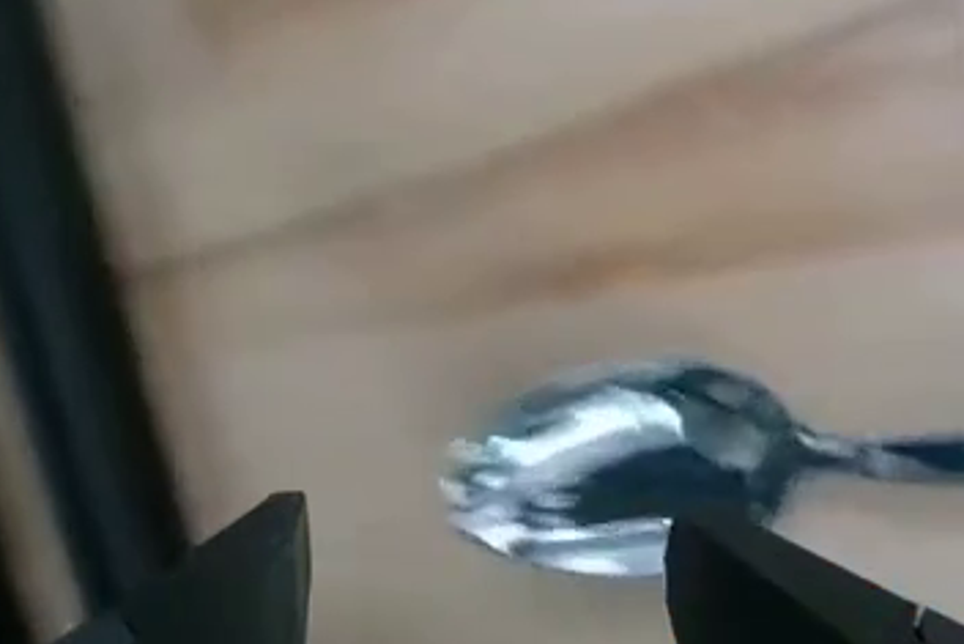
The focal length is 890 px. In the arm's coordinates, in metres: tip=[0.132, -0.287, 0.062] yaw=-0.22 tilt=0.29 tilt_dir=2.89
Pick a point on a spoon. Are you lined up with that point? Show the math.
Spoon: pixel (639, 439)
Where the gripper would land: (551, 392)
Error right in the image ~ 0.015 m
Error up in the image ~ -0.005 m
Image right, in the arm's axes = (cos(yaw), sin(yaw)) = (cos(-0.22), sin(-0.22)) = (0.976, -0.218)
Image up, in the arm's axes = (-sin(yaw), cos(yaw)) = (0.218, 0.976)
Move = error right * image right + error up * image up = 0.015 * (0.976, -0.218) + (-0.005) * (0.218, 0.976) = (0.014, -0.008) m
Target = tip + move = (0.132, -0.287) + (0.014, -0.008) = (0.146, -0.295) m
Length of the move = sqrt(0.014**2 + (-0.008)**2) = 0.016 m
Lined up (within 0.02 m)? 0.016 < 0.02, so yes
